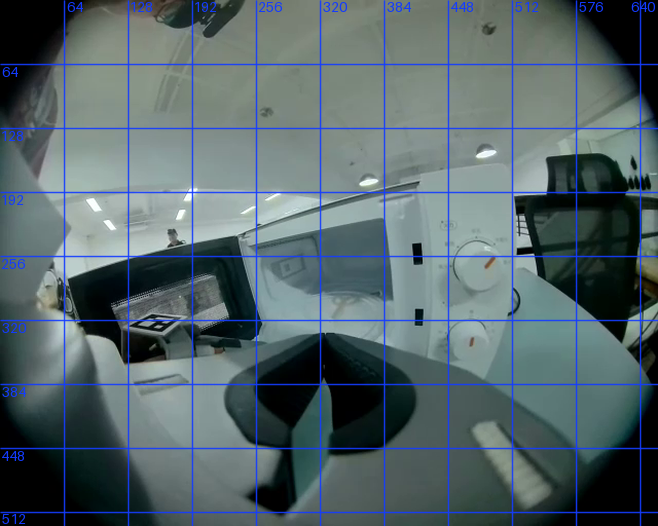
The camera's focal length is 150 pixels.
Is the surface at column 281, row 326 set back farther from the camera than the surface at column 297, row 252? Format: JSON {"result": false}
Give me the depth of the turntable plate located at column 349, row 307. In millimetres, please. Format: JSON {"result_mm": 341}
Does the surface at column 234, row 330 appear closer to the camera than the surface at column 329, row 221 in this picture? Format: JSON {"result": false}
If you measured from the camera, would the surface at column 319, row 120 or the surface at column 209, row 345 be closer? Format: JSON {"result": "surface at column 209, row 345"}
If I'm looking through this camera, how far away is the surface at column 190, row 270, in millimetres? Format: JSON {"result_mm": 249}
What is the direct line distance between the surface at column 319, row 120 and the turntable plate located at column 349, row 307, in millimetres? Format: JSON {"result_mm": 3435}
